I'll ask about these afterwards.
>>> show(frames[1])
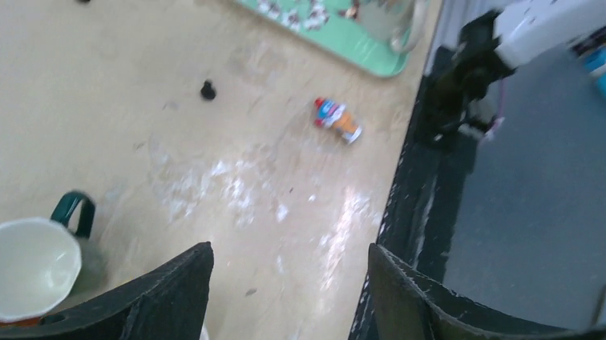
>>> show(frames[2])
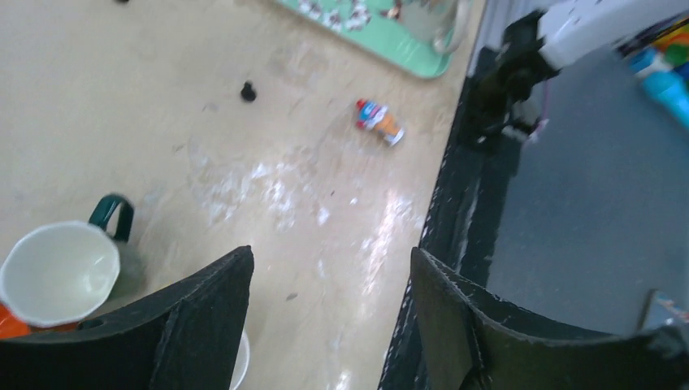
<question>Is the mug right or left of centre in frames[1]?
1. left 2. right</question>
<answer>1</answer>
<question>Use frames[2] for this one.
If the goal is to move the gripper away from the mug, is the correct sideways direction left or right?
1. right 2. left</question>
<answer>1</answer>
